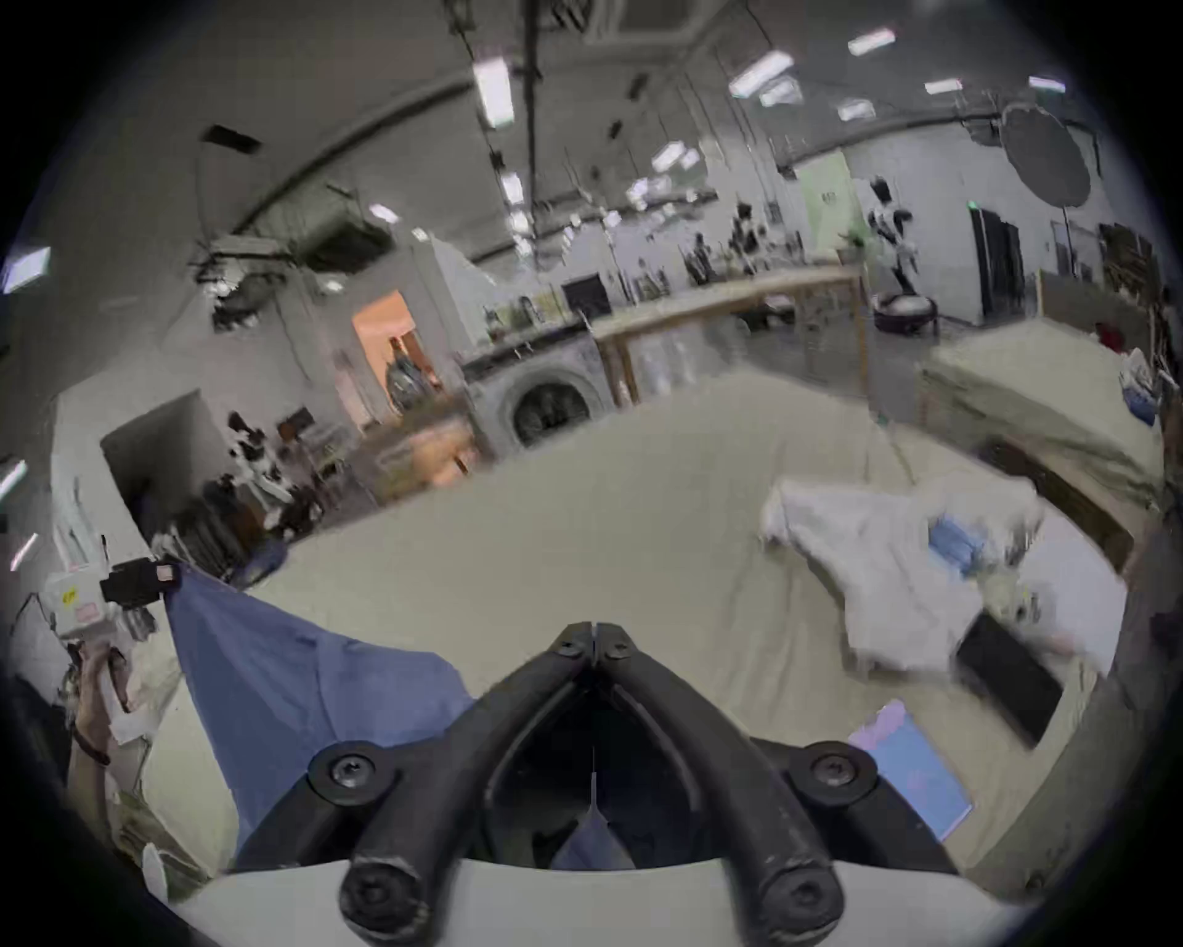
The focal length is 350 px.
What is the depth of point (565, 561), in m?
0.54
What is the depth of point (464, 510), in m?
0.81
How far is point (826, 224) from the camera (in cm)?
317.2
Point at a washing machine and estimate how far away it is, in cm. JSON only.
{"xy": [540, 383], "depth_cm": 148.0}
